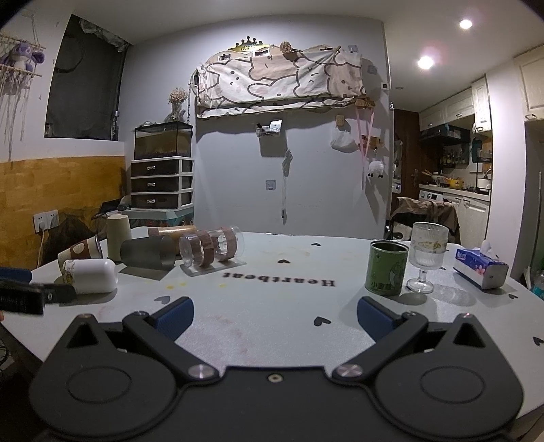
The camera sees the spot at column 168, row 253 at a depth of 19.6 in.
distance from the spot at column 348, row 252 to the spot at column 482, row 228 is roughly 71.1 in
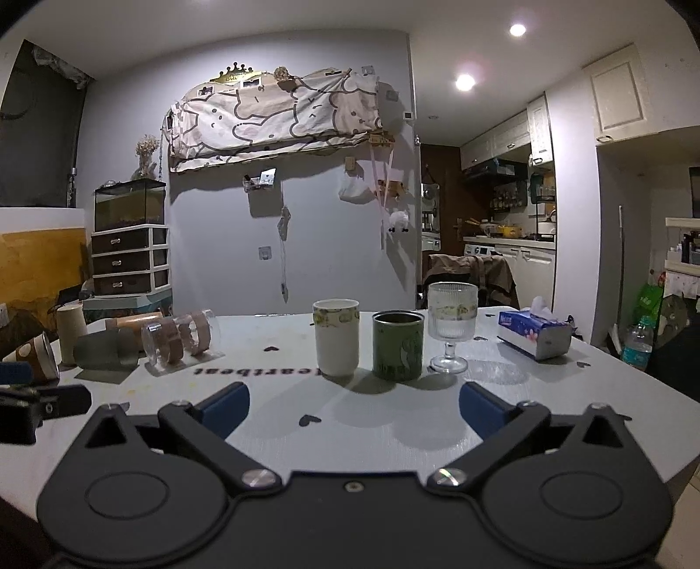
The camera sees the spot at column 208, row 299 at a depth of 54.2 in.
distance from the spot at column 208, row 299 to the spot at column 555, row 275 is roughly 80.4 in
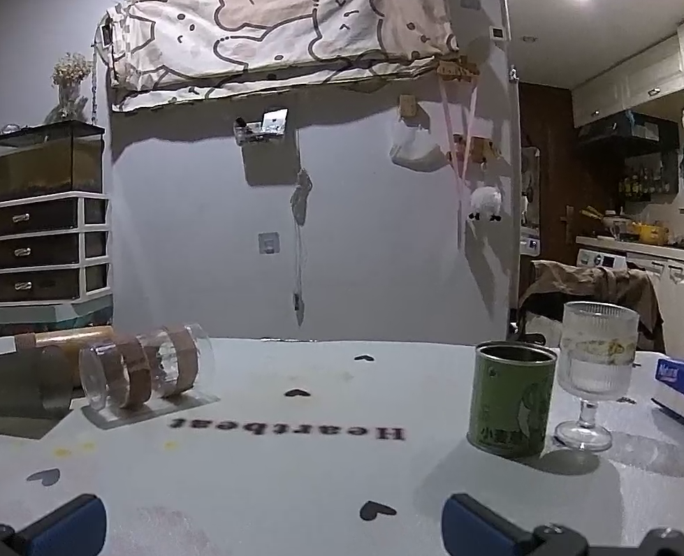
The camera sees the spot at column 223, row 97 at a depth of 52.0 in.
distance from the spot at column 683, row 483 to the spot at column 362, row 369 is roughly 16.3 in
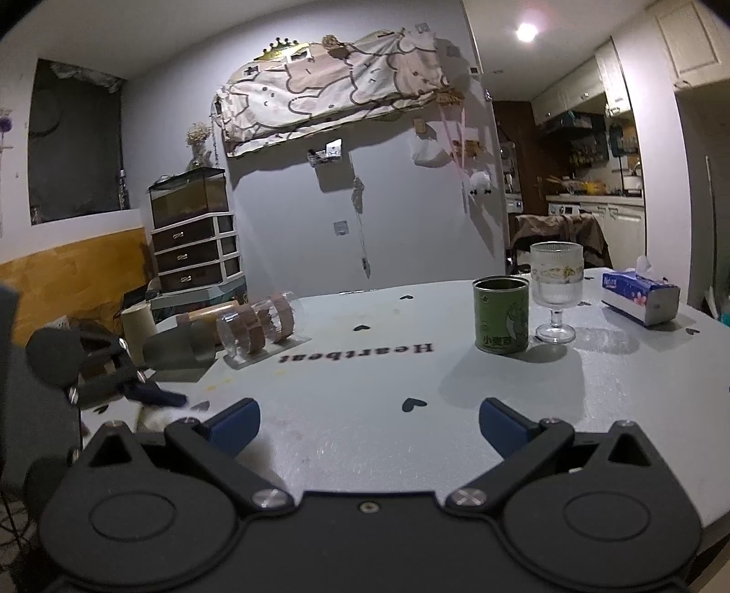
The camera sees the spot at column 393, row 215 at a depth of 51.6 in.
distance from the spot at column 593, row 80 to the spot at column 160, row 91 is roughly 107.3 in
